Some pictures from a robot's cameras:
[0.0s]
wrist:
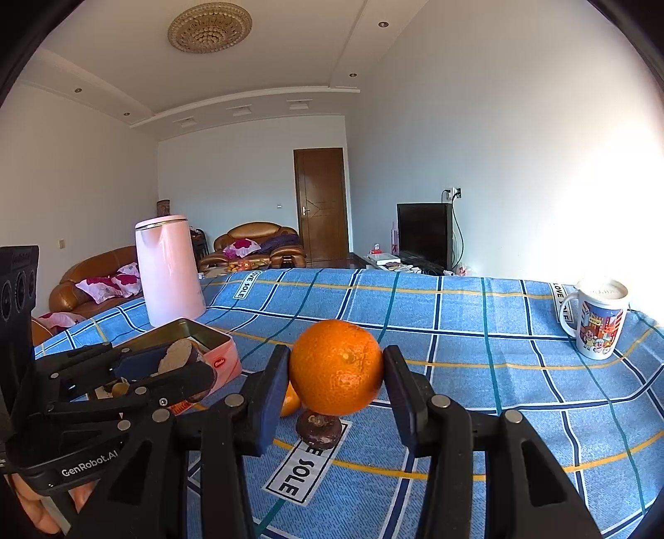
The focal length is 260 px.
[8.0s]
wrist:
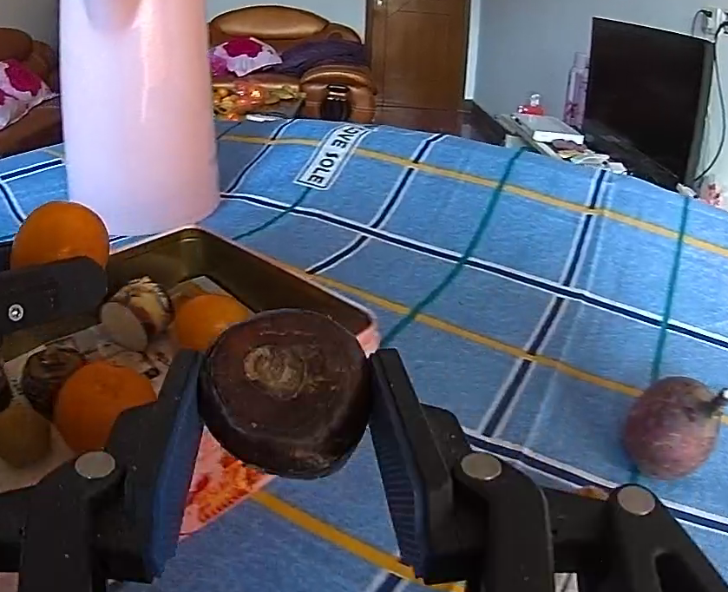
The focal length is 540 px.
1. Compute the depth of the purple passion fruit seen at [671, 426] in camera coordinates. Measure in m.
Around 0.21 meters.
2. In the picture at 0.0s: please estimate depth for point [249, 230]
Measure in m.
I'd say 3.81 meters.
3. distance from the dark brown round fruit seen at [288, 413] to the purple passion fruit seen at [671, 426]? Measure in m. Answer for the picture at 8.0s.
It's about 0.19 meters.
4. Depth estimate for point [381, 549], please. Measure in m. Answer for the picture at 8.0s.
It's about 0.19 meters away.
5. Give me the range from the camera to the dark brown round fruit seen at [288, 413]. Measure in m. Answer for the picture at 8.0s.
Estimated at 0.11 meters.
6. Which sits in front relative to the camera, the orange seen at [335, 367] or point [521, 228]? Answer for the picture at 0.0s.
The orange seen at [335, 367], by the look of it.
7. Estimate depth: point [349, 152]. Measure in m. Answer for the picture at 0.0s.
Depth: 4.08 meters.
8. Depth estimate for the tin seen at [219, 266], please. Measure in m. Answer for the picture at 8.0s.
The tin seen at [219, 266] sits about 0.32 meters away.
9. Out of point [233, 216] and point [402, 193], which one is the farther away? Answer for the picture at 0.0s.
Point [233, 216] is further away.
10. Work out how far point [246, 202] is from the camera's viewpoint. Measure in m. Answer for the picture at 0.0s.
About 4.07 meters from the camera.
